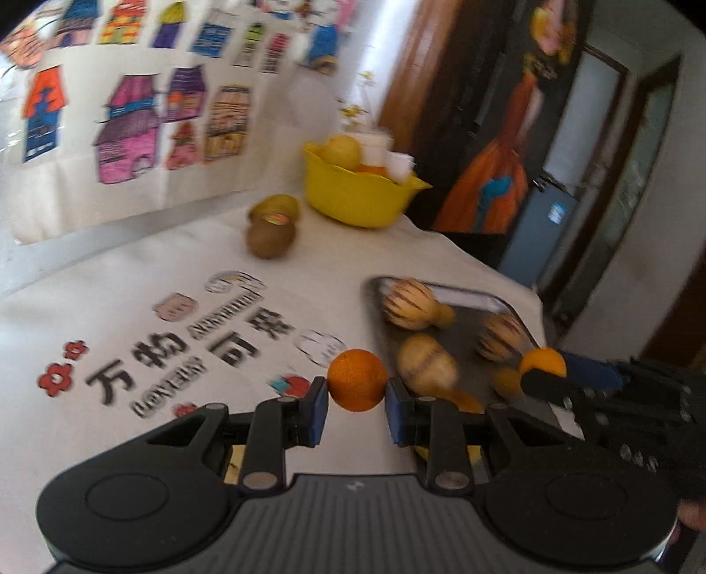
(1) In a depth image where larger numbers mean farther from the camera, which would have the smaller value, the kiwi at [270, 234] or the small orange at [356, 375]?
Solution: the small orange
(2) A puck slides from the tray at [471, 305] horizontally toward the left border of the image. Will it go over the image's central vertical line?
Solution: yes
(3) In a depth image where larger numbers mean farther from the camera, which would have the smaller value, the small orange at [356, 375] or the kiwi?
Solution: the small orange
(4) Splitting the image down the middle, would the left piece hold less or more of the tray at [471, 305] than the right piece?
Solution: less
